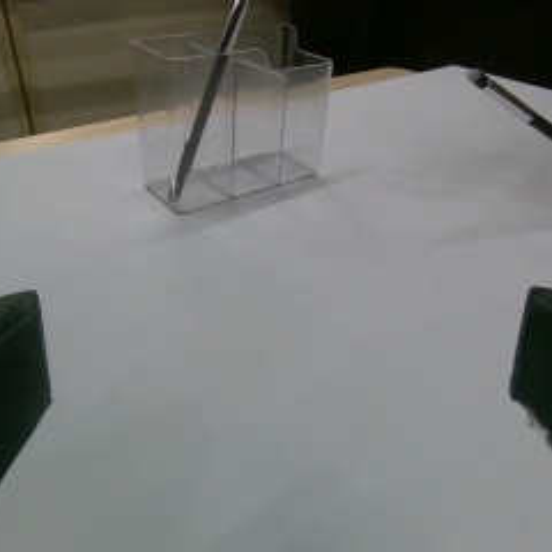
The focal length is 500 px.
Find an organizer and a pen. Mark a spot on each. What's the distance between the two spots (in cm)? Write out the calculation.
Organizer: at (258, 155), depth ~ 34.5 cm
Pen: at (228, 40), depth ~ 29.4 cm
Offset in the image plane ~ 5.9 cm
Depth offset = 34.5 - 29.4 = 5.1 cm
Total distance = sqrt(offset in the image plane**2 + depth offset**2) = sqrt(5.9**2 + 5.1**2) = 7.8 cm
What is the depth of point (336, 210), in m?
0.347
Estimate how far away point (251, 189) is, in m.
0.358
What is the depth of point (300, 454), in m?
0.190
